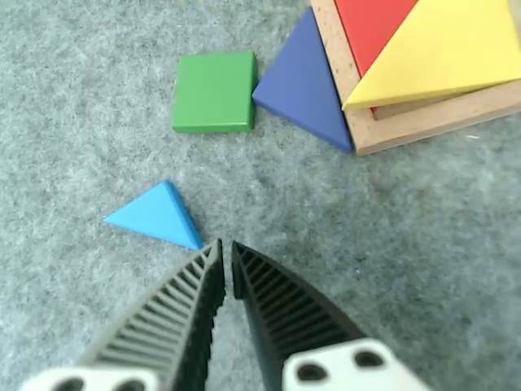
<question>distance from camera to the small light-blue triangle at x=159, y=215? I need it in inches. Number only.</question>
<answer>6.8</answer>
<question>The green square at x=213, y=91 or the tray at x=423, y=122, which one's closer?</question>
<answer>tray</answer>
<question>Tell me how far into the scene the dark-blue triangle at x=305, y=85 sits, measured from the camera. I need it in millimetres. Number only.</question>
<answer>164</answer>
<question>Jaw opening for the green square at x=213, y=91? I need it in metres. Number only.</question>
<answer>0.040</answer>
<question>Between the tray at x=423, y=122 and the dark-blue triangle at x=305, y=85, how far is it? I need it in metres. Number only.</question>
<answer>0.051</answer>
